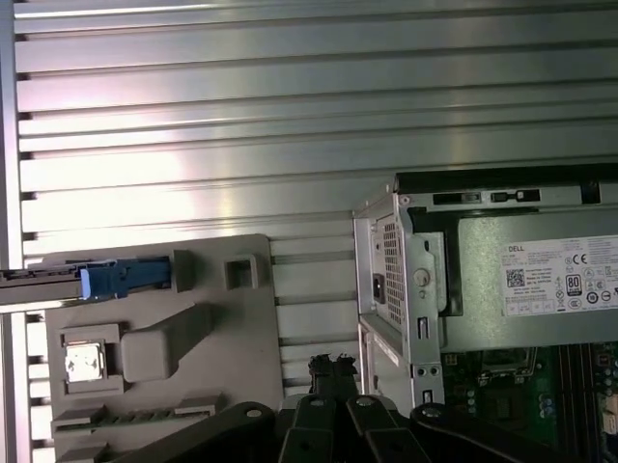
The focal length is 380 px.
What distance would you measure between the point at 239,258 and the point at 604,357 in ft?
1.145

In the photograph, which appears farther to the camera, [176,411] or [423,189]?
[176,411]

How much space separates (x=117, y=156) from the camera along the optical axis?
371mm

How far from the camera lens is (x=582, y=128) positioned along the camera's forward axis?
382 millimetres

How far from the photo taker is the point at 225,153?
373mm

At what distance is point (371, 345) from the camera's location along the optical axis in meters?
0.308

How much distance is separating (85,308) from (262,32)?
317mm

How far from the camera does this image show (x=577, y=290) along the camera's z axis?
0.217m

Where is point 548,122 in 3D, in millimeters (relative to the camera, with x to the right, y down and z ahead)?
(242, -114, 381)

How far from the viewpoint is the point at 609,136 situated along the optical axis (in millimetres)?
382

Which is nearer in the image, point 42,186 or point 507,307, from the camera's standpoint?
point 507,307

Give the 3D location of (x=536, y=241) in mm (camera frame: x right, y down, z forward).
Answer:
(131, 3, 217)

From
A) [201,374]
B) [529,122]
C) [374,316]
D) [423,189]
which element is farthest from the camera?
[529,122]

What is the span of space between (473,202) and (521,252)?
0.043 metres

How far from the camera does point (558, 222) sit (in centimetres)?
21.8

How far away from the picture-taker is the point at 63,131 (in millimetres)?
370

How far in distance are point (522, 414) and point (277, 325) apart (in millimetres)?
244
